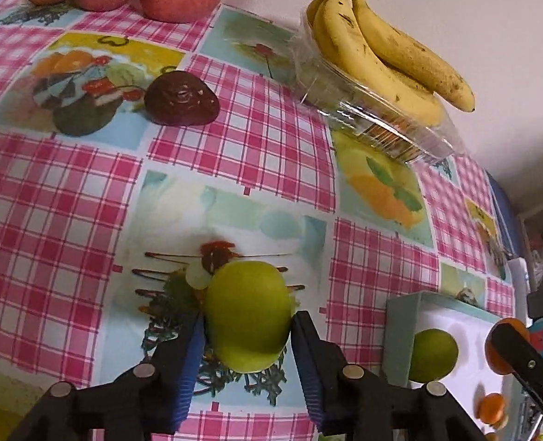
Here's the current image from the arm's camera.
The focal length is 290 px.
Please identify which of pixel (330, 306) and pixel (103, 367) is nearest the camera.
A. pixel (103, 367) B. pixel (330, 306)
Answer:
A
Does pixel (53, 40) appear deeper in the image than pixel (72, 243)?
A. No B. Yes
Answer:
B
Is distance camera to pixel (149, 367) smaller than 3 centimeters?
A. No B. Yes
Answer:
A
